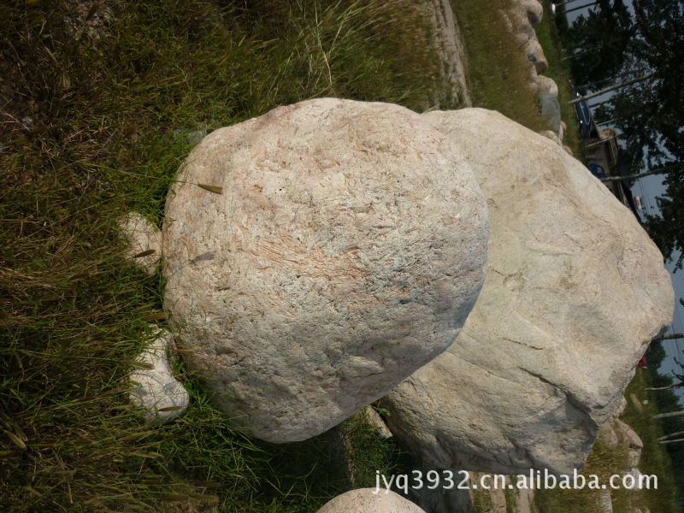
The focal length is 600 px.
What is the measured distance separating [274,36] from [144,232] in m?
1.88

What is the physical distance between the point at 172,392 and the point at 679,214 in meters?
7.51

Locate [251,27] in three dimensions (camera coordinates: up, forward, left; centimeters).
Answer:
(143, 376, 57)

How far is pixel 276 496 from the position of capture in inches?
126

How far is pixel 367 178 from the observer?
7.53 ft

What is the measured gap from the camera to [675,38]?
7.61 m

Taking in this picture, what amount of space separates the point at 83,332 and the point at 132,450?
533 mm

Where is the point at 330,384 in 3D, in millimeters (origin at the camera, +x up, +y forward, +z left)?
(-542, 2543, 49)

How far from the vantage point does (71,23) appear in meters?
2.56

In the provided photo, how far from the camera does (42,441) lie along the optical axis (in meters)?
2.12

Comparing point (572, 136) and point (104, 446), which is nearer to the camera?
point (104, 446)

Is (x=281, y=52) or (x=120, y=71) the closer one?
(x=120, y=71)

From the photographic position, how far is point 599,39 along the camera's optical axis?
9.61m

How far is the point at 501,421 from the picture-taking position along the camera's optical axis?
349 cm

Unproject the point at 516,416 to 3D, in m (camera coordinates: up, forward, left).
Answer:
(-0.93, 3.46, -1.01)

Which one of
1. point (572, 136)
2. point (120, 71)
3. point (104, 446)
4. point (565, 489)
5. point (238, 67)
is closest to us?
point (104, 446)

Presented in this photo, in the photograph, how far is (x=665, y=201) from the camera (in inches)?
320

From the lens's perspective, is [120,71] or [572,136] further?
[572,136]

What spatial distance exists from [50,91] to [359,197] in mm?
1342

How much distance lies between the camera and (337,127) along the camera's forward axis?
8.13 feet

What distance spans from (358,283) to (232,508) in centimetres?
152

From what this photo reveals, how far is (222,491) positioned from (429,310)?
1.45 meters

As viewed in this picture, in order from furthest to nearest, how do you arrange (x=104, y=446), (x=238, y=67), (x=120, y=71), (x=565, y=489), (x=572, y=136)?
(x=572, y=136) → (x=565, y=489) → (x=238, y=67) → (x=120, y=71) → (x=104, y=446)
